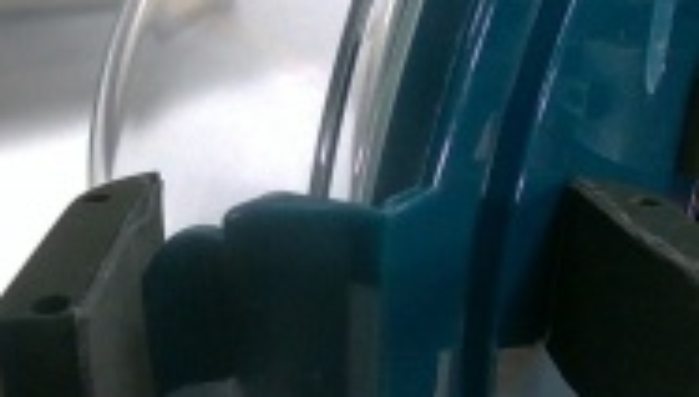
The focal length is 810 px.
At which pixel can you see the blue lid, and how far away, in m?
[566,147], 0.112 m

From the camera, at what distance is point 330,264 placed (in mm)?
83

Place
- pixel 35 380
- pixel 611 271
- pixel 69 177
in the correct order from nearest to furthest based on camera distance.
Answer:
pixel 35 380 < pixel 611 271 < pixel 69 177

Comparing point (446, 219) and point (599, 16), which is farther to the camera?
point (599, 16)

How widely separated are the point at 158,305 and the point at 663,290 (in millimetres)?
57

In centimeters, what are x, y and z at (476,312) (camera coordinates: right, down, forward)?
(1.5, 1.4, 9.9)

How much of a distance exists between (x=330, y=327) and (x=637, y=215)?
4.1 centimetres

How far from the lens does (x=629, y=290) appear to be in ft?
0.313

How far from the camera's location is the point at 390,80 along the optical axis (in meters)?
0.091

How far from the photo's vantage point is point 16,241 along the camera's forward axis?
0.252 meters

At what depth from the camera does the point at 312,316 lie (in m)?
0.086

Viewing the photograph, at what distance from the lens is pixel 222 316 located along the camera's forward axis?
9.4cm

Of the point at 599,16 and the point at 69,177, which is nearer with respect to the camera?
the point at 599,16

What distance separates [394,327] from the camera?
0.085 m

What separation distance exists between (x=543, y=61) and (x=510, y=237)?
0.069 feet

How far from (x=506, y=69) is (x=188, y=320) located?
0.047 metres

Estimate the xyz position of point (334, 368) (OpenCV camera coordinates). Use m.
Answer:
(-0.002, 0.018, 0.086)

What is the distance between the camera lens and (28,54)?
0.285 meters
